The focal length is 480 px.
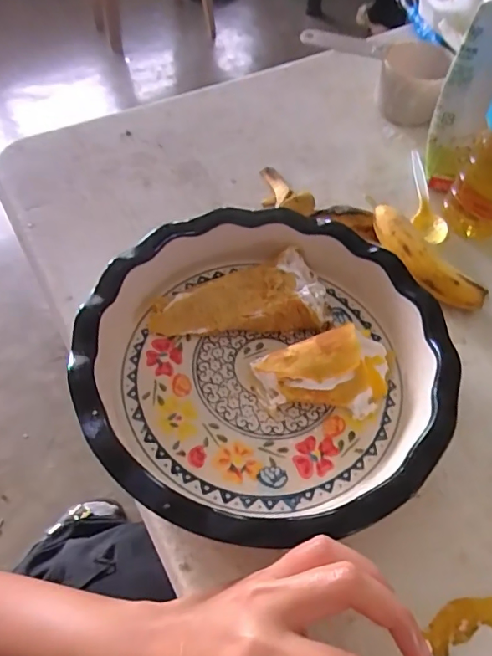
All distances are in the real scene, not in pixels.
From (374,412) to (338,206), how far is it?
21.8 cm

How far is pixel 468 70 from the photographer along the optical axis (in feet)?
1.322

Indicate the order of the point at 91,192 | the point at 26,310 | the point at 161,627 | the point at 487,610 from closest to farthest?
the point at 161,627 < the point at 487,610 < the point at 91,192 < the point at 26,310

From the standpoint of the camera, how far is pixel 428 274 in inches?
15.83

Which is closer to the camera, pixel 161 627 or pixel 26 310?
pixel 161 627

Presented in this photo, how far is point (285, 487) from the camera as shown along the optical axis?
1.030 ft

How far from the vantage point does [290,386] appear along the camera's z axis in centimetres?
33.7

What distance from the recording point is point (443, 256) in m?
0.422

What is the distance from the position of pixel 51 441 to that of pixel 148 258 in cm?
82.5

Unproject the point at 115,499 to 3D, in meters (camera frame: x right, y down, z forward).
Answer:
(-0.265, 0.348, 0.971)

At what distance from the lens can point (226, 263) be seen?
1.368 feet

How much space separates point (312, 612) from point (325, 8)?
2.042 m

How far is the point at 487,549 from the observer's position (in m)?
0.304

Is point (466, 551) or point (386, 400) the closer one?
point (466, 551)

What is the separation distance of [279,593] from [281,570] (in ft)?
0.047

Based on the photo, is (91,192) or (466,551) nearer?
(466,551)

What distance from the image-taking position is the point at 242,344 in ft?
1.226

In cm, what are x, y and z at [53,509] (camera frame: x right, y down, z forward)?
(-38.8, 36.5, 96.6)

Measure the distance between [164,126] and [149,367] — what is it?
29.8 cm

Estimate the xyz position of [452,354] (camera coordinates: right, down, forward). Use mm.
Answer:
(143, 18, 332)

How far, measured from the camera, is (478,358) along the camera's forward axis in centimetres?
38.7

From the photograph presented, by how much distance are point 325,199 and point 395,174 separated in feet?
0.301

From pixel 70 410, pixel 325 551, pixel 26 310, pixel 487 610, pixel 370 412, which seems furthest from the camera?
pixel 26 310
